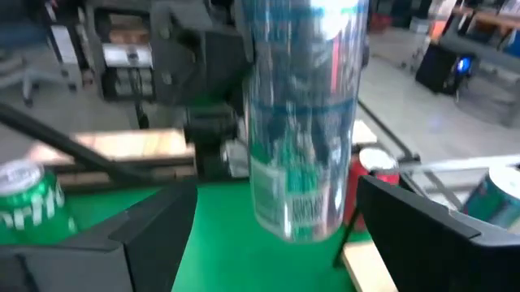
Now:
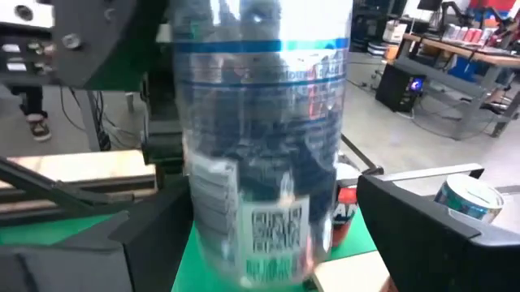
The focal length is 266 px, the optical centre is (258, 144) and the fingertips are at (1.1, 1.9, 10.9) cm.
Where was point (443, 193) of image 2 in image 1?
[483, 185]
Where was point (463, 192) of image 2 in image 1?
[506, 186]
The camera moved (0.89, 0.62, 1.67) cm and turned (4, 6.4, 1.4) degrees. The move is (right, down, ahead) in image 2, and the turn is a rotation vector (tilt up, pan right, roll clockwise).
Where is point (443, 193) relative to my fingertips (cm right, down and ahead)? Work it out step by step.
In image 1: (483, 185)
Lens distortion: small
Corrected for the turn = (483, 185) rotated by (-4, -6.4, -1.4) degrees = (440, 195)
Shift in x = 440 - 443 = -3 px, too small to triangulate
Estimated depth ≈ 28.6 cm
Right of the camera ≈ 20.2 cm
Down from the camera ≈ 5.4 cm
Offset = (right, down, depth) - fingertips = (20.2, 5.4, 28.6) - (1.1, 1.9, 10.9) = (19.1, 3.5, 17.7) cm
If I closed now, would that point be between the fingertips? no
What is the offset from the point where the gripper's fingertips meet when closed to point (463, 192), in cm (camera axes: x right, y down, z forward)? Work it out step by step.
In image 1: (506, 186)
Lens distortion: small
Corrected for the turn = (506, 186) rotated by (-4, -6.4, -1.4) degrees = (459, 195)
Shift in x = 459 - 463 = -4 px, too small to triangulate
Estimated depth ≈ 27.1 cm
Right of the camera ≈ 21.3 cm
Down from the camera ≈ 5.1 cm
Offset = (right, down, depth) - fingertips = (21.3, 5.1, 27.1) - (1.1, 1.9, 10.9) = (20.2, 3.2, 16.2) cm
If I closed now, would that point be between the fingertips? no
